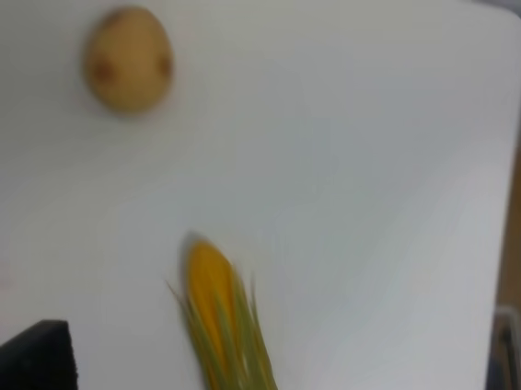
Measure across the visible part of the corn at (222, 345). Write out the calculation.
True span ≈ 4.9 cm
Endpoints: (196, 353), (262, 335)
Span in the image = √((262 − 196)² + (353 − 335)²) = 68 px
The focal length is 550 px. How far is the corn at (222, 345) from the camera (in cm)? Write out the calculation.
Distance = focal length × true span ÷ span in the image = 550 × 4.9 ÷ 68 = 39.6 cm
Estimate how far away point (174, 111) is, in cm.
43.7
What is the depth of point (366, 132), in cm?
46.2
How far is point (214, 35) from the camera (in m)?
0.446
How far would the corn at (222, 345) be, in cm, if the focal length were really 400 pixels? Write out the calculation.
Distance = focal length × true span ÷ span in the image = 400 × 4.9 ÷ 68 = 28.8 cm
